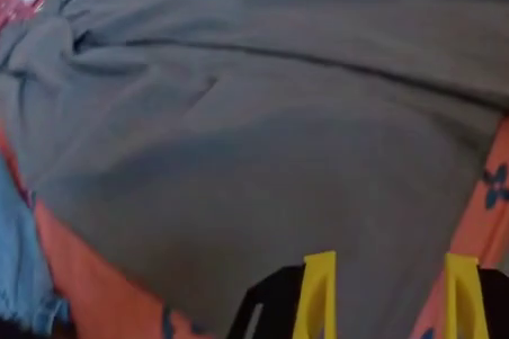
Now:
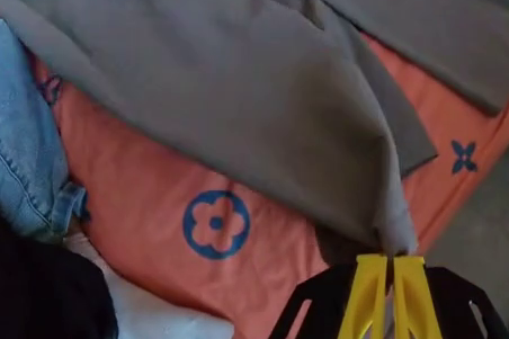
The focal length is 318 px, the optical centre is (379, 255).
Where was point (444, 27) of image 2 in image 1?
[432, 36]
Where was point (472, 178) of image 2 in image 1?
out of view
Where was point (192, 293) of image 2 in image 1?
out of view
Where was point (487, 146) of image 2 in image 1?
out of view
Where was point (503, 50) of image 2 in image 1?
out of view
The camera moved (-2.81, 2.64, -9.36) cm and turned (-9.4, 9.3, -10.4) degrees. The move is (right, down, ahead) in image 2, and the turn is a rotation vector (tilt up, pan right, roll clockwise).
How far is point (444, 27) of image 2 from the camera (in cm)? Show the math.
In image 1: (432, 36)
Lens distortion: too large to triangulate
Estimated depth ≈ 37.9 cm
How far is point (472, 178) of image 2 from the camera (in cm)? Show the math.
In image 1: out of view, so can't triangulate
Estimated depth ≈ 39.8 cm
